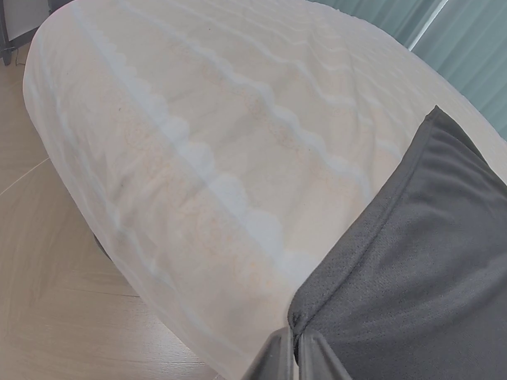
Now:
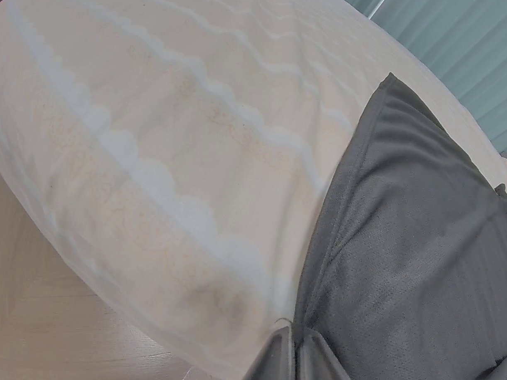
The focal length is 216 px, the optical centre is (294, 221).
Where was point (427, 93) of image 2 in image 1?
[469, 126]
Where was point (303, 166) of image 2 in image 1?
[361, 193]
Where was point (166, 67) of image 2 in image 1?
[237, 90]
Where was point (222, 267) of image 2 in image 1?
[287, 279]
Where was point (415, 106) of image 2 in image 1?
[460, 140]
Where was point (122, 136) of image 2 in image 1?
[199, 148]
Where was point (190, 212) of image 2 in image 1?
[261, 225]
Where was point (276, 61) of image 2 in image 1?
[334, 92]
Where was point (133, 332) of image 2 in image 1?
[160, 337]
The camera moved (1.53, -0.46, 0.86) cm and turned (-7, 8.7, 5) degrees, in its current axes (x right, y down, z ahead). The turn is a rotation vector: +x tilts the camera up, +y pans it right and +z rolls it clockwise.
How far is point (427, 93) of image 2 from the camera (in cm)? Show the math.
In image 1: (469, 126)
Lens distortion: too large to triangulate
Estimated depth ≈ 47.9 cm
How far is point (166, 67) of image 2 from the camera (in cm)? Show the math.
In image 1: (237, 90)
Lens distortion: too large to triangulate
Estimated depth ≈ 11.8 cm
